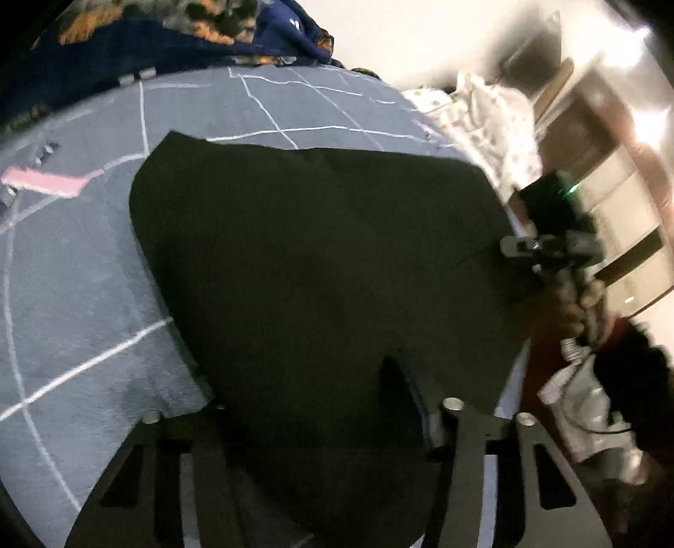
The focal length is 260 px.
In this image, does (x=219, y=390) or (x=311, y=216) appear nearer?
(x=219, y=390)

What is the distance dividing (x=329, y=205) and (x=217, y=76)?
0.875ft

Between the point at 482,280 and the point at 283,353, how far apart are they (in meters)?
0.162

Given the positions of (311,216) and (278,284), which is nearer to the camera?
(278,284)

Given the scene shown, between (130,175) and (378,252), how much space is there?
0.587 feet

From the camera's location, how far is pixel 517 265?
0.207m

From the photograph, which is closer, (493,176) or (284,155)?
(284,155)

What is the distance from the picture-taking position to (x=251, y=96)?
22.5 centimetres

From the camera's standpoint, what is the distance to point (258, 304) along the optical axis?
106mm

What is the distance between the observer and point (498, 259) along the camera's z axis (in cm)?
20.0

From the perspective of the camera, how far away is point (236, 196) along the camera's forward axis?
12.0 cm

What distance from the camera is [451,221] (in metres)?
0.189

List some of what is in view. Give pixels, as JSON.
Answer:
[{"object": "grey-blue mat", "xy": [76, 295]}]

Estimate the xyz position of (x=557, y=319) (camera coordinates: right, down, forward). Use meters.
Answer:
(0.269, 0.042, 0.228)

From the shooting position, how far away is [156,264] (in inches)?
4.12

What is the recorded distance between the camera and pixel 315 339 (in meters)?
0.110

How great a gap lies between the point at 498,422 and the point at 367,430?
5.6 cm

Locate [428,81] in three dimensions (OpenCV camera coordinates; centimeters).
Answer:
(37.1, -82.8, 76.4)
